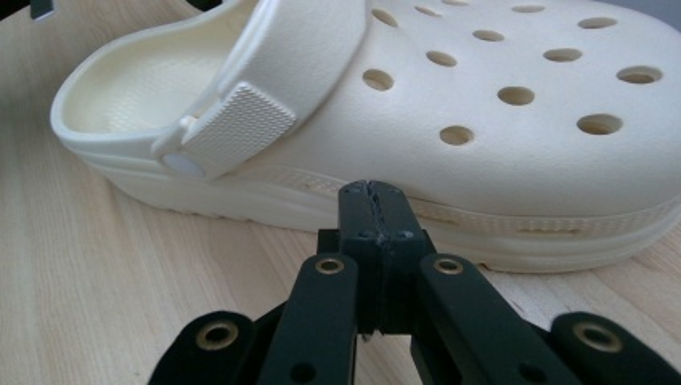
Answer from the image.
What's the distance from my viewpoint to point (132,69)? 17.9 centimetres.
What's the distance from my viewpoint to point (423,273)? 7.0 centimetres.
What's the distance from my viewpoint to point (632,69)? 9.7 centimetres.
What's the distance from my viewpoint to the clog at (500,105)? 9.8 centimetres.
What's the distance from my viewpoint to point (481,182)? 10.0 centimetres.
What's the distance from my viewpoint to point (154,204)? 18.1 centimetres.
